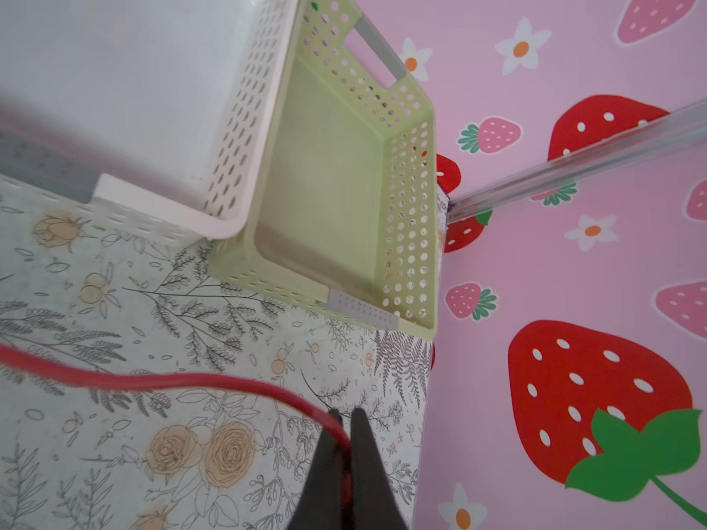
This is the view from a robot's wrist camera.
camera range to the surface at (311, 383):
27.8 cm.
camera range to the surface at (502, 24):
38.6 cm.
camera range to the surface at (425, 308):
30.7 cm.
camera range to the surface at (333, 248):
32.6 cm.
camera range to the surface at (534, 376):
39.1 cm.
